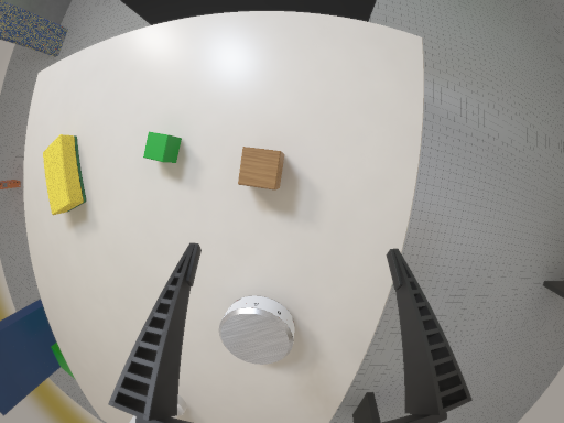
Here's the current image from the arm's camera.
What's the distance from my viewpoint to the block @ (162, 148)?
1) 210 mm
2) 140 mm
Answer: 1) 210 mm
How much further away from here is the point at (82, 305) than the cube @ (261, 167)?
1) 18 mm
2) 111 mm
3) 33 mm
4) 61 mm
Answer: 2) 111 mm
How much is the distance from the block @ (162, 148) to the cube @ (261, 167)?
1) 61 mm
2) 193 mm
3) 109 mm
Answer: 3) 109 mm
